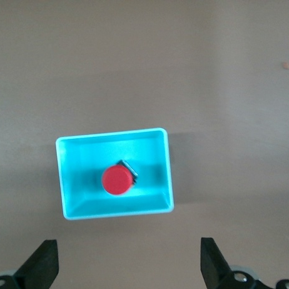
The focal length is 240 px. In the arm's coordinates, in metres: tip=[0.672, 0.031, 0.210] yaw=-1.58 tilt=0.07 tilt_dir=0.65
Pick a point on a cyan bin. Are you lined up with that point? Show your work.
Cyan bin: pixel (69, 187)
Spot straight below the gripper: (145, 186)
Error right in the picture ≈ -0.102 m
Error up in the picture ≈ 0.009 m
Picture right, in the arm's axes = (cos(yaw), sin(yaw)) = (cos(-1.58), sin(-1.58)) = (-0.009, -1.000)
Picture up, in the arm's axes = (-sin(yaw), cos(yaw)) = (1.000, -0.009)
Move = error right * picture right + error up * picture up = -0.102 * (-0.009, -1.000) + 0.009 * (1.000, -0.009) = (0.010, 0.102) m
New position = tip + move = (0.672, 0.031) + (0.010, 0.102) = (0.682, 0.133) m
Length of the move = sqrt(0.010^2 + 0.102^2) = 0.102 m
Lined up (within 0.02 m)? 0.102 >= 0.02, so no
